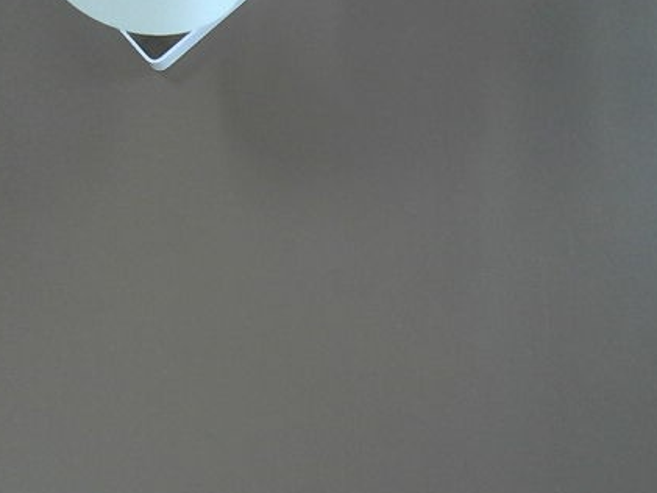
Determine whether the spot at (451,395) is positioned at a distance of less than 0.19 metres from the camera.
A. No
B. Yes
A.
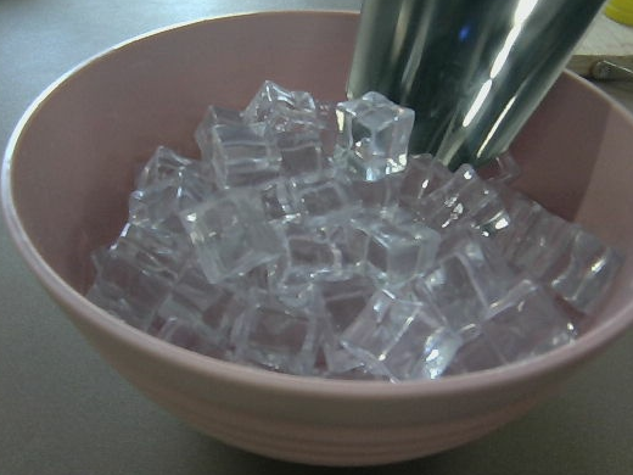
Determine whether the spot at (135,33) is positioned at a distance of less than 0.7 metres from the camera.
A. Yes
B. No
A.
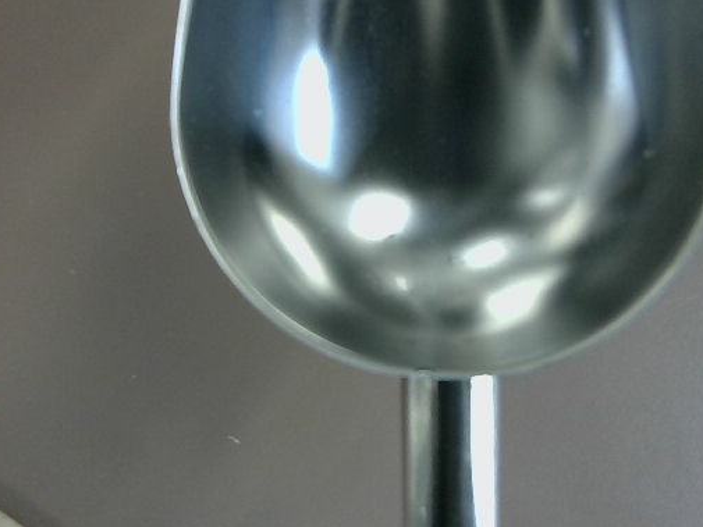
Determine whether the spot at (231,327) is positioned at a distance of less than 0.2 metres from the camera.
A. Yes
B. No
B.
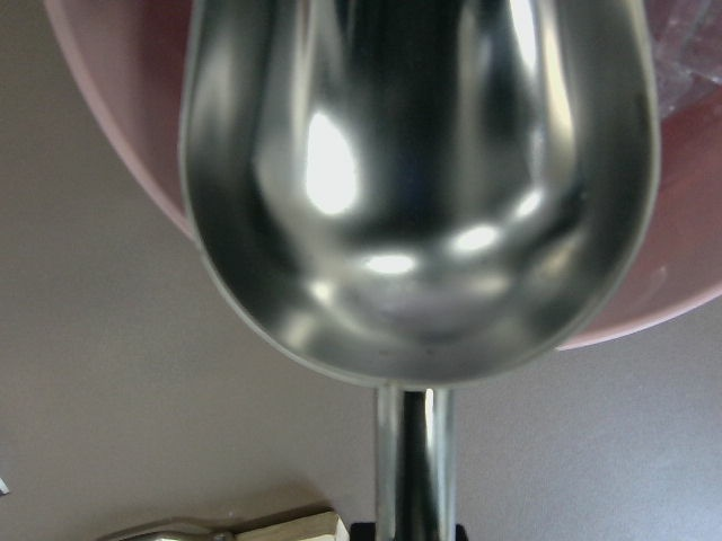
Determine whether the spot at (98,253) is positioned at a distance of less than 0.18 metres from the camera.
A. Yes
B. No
B.
